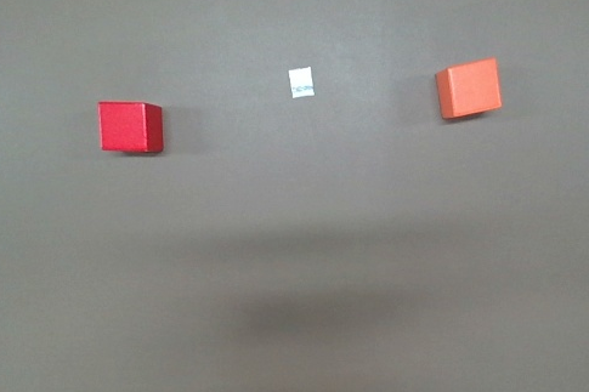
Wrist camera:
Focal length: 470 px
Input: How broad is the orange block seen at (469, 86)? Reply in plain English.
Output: I'd put it at 6 centimetres.
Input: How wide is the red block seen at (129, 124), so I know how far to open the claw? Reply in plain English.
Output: I'd say 6 centimetres.
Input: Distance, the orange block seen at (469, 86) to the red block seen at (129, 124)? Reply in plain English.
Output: ~34 centimetres
